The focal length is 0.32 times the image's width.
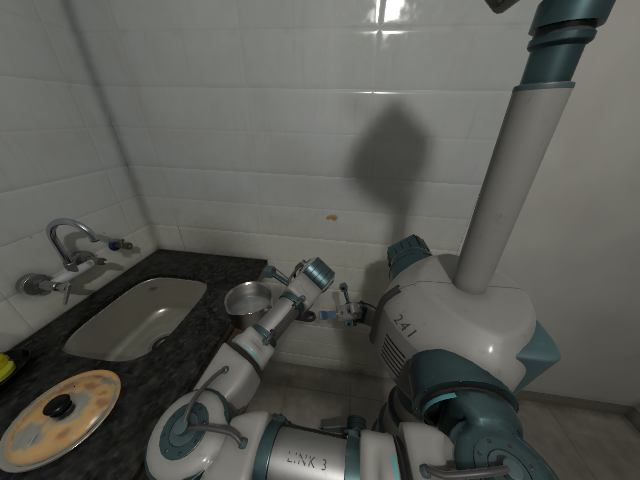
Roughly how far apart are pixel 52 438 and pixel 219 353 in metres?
0.543

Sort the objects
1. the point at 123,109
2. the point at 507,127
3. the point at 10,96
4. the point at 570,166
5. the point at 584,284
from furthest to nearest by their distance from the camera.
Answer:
the point at 584,284
the point at 123,109
the point at 570,166
the point at 10,96
the point at 507,127

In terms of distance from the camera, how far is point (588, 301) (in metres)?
1.030

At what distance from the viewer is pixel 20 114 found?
0.690 metres

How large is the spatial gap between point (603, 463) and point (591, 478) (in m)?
0.133

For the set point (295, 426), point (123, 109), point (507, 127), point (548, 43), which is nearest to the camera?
point (548, 43)

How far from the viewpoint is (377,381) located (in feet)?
4.884

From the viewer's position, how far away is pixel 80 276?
0.885m

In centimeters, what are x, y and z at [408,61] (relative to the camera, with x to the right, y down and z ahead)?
(28.0, -56.5, 71.7)

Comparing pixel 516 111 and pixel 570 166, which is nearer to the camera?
pixel 516 111

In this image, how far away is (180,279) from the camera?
105.6 cm

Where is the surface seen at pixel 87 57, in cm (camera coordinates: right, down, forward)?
(-86.4, -67.8, 84.1)

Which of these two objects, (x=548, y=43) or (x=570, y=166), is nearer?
(x=548, y=43)

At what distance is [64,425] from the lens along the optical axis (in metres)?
0.526

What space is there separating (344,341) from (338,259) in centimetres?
60.4

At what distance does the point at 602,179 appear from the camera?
79.5 centimetres

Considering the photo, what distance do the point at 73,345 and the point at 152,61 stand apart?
3.402 ft

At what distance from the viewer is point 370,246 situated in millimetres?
1053

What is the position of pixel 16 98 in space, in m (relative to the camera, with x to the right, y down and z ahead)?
(-0.909, -0.424, 0.679)

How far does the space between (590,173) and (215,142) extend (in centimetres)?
138.9

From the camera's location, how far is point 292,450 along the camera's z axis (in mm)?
257

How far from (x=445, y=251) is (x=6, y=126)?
61.76 inches
